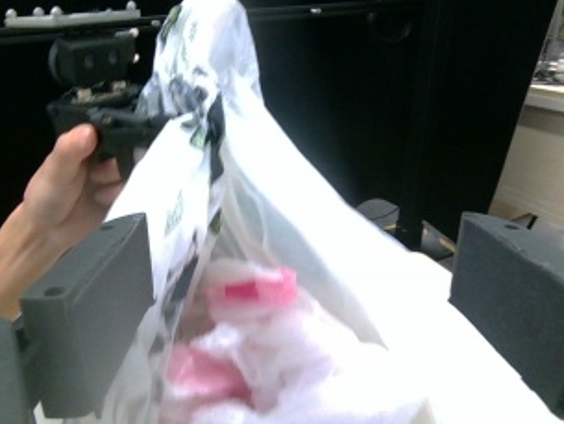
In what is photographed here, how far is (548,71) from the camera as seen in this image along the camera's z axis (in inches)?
66.93

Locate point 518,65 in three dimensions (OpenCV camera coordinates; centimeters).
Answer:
(75.3, -46.6, 130.1)

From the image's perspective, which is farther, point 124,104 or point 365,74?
point 365,74

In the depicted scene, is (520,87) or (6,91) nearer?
(6,91)

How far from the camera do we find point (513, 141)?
1732 millimetres

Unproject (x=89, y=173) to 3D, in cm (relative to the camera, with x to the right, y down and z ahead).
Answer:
(-14.0, -2.8, 28.6)

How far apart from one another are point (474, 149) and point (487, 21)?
43.6 cm

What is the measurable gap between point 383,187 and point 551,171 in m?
0.69

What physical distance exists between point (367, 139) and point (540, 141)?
68.0 cm

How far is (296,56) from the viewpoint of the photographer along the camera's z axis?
58.32 inches

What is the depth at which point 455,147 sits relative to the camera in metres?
1.59

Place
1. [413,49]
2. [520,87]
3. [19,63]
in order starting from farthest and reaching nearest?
[413,49] > [520,87] > [19,63]

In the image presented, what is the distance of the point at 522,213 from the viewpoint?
2140 mm

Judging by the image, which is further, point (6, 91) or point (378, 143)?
point (378, 143)

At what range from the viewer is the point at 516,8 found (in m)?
1.26

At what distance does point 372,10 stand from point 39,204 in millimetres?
1513

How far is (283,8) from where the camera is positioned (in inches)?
52.90

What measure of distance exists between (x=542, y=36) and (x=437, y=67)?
0.36 m

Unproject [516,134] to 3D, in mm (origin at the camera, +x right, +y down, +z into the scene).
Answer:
(981, -325, 1712)

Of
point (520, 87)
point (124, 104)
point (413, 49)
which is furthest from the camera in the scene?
point (413, 49)

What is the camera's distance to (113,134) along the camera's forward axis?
0.803 feet

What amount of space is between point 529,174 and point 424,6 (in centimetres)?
81.3

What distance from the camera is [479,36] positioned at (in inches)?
54.57
